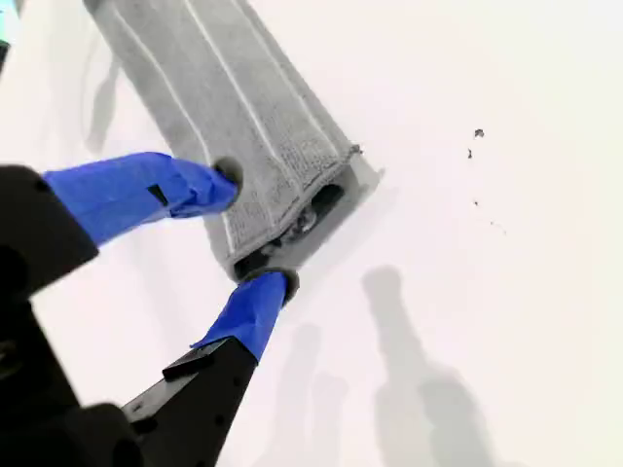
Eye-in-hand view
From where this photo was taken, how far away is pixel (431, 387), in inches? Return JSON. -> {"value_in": 7.4}
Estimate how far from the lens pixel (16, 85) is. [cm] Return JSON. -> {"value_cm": 62.1}
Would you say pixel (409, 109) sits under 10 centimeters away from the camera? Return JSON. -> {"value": false}
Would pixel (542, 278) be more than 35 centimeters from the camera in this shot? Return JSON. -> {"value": false}
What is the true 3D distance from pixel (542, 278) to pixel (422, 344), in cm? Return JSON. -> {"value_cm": 5.7}
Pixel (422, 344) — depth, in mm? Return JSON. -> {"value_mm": 194}
